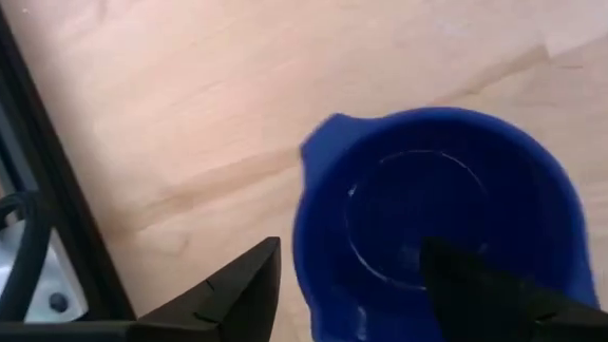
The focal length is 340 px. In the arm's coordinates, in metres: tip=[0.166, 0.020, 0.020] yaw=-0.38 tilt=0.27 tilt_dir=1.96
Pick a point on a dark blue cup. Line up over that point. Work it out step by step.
Dark blue cup: at (426, 172)
Where the gripper would land: (356, 233)
Gap right in the picture ≈ 0.026 m
Gap up in the picture ≈ 0.024 m
Picture right, in the arm's axes = (cos(yaw), sin(yaw)) = (cos(-0.38), sin(-0.38)) = (0.929, -0.371)
Picture up, in the arm's axes = (-sin(yaw), cos(yaw)) = (0.371, 0.929)
Move = gap right × picture right + gap up × picture up = 0.026 × (0.929, -0.371) + 0.024 × (0.371, 0.929) = (0.033, 0.013) m
Goal = tip + move = (0.166, 0.020) + (0.033, 0.013) = (0.199, 0.033) m
Distance to move = √(0.033² + 0.013²) = 0.035 m
Lined up to begin with (within 0.02 m)? 0.035 ≥ 0.02, so no
